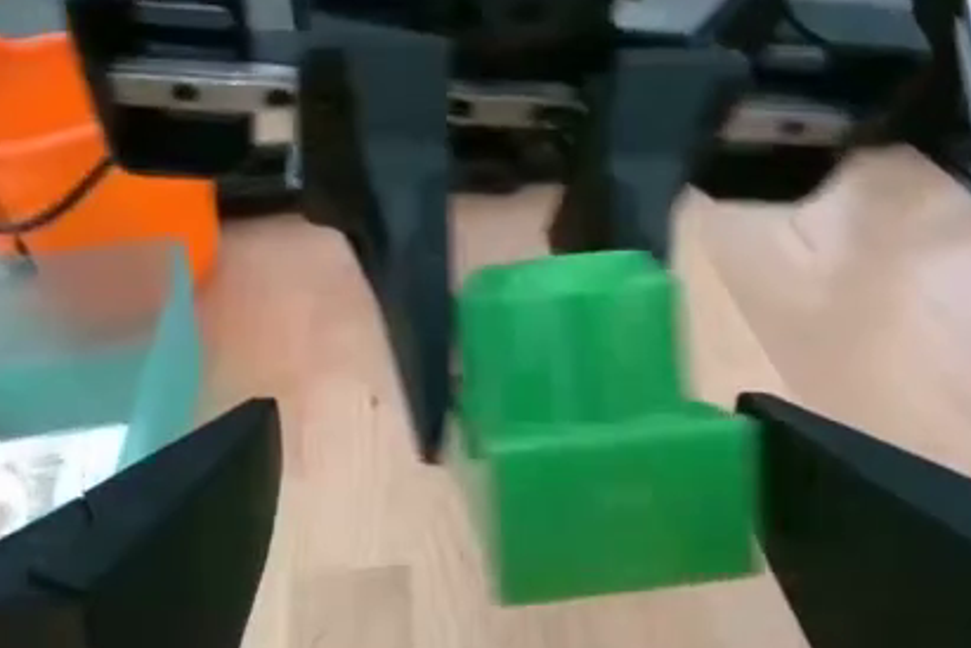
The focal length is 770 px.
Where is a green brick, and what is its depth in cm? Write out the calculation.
Position in the image: (605, 467)
Edges: (581, 256), (622, 589)
Size in pixels = sqrt((622 - 581)**2 + (589 - 256)**2) = 336 px
Real size ~ 4.0 cm
Distance = focal length * real size / size in pixels = 770 * 4.0 / 336 = 9.2 cm
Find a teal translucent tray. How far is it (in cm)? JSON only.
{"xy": [60, 334], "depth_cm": 41.8}
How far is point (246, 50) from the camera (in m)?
0.164
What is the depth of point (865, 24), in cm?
16.9
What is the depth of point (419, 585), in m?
0.300
